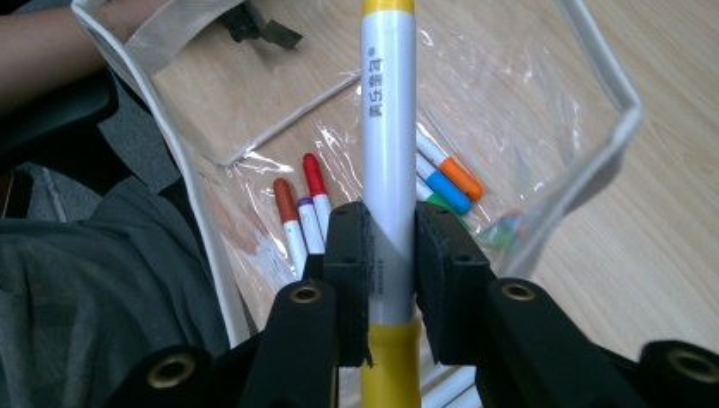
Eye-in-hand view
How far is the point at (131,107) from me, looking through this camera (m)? The point at (131,107) sits about 1.198 meters away.
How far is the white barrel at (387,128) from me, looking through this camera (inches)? Approximately 4.2 inches.
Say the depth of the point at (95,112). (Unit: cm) It's about 41.9 centimeters away.
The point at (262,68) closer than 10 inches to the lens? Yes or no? No.
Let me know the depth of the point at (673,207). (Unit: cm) Close to 33.0 centimeters.
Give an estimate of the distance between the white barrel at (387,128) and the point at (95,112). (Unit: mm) Close to 446 millimeters.
